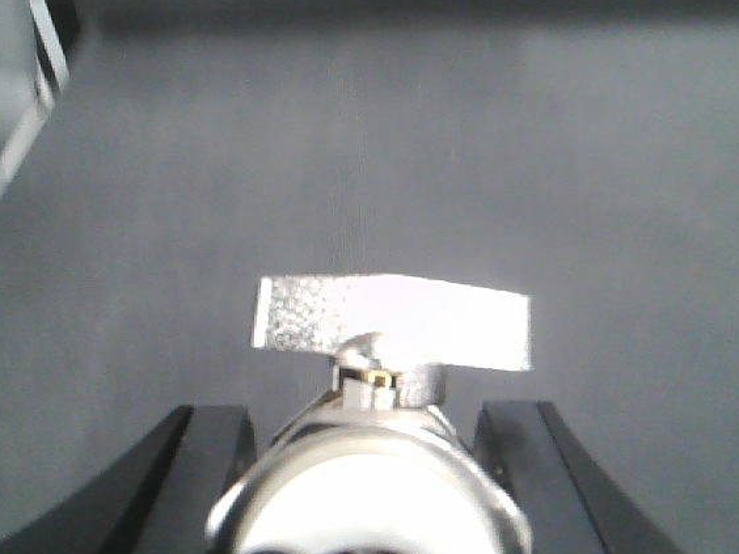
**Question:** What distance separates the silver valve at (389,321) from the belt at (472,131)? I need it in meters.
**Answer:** ~0.539 meters

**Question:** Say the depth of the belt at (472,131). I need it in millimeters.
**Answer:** ~635 millimeters

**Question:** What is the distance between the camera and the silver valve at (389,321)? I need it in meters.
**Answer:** ~0.127 meters

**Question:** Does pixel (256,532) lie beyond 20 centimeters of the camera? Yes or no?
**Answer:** no

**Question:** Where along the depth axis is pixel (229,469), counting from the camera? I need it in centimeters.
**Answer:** ~9.8 centimeters

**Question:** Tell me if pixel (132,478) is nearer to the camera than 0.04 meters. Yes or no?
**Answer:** no

